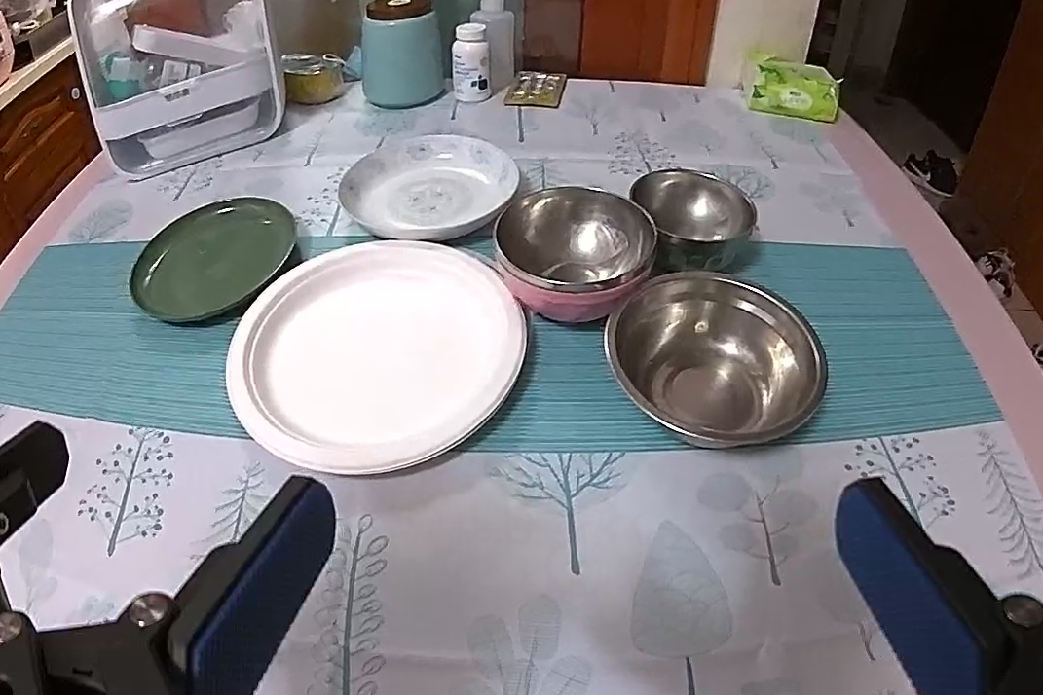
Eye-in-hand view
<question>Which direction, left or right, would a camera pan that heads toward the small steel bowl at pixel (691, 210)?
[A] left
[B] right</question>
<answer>B</answer>
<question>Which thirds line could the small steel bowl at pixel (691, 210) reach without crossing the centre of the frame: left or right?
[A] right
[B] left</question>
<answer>A</answer>
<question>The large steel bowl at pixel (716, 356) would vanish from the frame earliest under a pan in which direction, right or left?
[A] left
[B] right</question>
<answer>A</answer>
